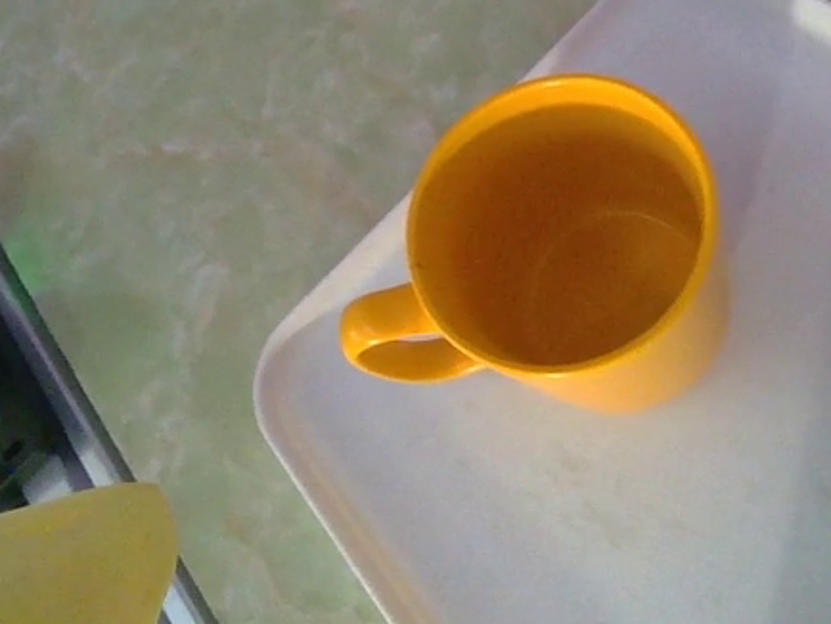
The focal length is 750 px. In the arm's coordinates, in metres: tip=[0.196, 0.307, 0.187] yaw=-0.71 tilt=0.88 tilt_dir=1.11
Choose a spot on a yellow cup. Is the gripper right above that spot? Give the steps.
Yellow cup: at (565, 251)
Going straight down, the gripper lands at: (694, 528)
Gap right in the image ≈ -0.036 m
Gap up in the image ≈ 0.098 m
Image right, in the arm's axes = (cos(yaw), sin(yaw)) = (cos(-0.71), sin(-0.71)) = (0.758, -0.652)
Image up, in the arm's axes = (-sin(yaw), cos(yaw)) = (0.652, 0.758)
Move = gap right · image right + gap up · image up = -0.036 · (0.758, -0.652) + 0.098 · (0.652, 0.758) = (0.037, 0.098) m
New position = tip + move = (0.196, 0.307) + (0.037, 0.098) = (0.233, 0.405) m
Distance to move = √(0.037² + 0.098²) = 0.105 m
Lined up (within 0.02 m)? 0.105 ≥ 0.02, so no
